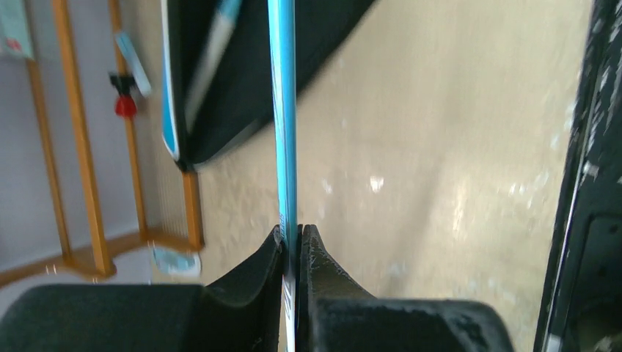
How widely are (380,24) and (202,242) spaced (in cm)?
46.0

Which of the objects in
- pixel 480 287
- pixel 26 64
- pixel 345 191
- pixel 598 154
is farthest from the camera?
pixel 26 64

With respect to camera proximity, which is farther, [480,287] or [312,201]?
[312,201]

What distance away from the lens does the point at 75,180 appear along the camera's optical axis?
546 mm

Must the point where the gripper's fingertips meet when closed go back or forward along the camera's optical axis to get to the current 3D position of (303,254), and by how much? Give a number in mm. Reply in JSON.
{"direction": "back", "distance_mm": 37}

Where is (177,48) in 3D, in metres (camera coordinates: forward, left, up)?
(0.303, 0.134, 0.127)

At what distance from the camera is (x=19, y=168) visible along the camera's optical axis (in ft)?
1.614

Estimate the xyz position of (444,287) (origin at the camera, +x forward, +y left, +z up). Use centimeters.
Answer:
(36.1, -14.8, -12.4)

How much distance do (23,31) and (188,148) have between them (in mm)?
330

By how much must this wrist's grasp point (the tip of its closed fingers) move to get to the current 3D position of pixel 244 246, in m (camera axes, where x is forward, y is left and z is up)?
(0.377, 0.111, -0.088)

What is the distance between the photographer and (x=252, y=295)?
0.073 m

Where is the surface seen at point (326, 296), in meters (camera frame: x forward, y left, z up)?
(0.075, -0.003, -0.028)

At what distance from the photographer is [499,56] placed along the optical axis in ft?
0.965

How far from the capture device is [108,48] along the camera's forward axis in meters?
0.575

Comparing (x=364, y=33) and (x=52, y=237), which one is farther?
(x=52, y=237)

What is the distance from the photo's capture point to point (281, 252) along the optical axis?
116mm

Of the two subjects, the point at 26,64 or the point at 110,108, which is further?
the point at 110,108

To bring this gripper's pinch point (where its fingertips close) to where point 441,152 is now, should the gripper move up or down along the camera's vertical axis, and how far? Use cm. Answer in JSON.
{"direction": "up", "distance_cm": 5.4}

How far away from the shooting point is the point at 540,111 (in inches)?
11.20

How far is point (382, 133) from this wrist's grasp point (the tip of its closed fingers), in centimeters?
24.8

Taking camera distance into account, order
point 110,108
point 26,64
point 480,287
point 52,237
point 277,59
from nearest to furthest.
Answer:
point 277,59 < point 480,287 < point 26,64 < point 52,237 < point 110,108

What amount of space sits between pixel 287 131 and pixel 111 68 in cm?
63.4

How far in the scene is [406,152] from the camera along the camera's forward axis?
356mm

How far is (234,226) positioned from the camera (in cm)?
53.0

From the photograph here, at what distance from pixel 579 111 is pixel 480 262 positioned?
6.69 inches

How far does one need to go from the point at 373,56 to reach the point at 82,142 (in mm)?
407

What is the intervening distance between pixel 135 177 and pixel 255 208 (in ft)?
0.997
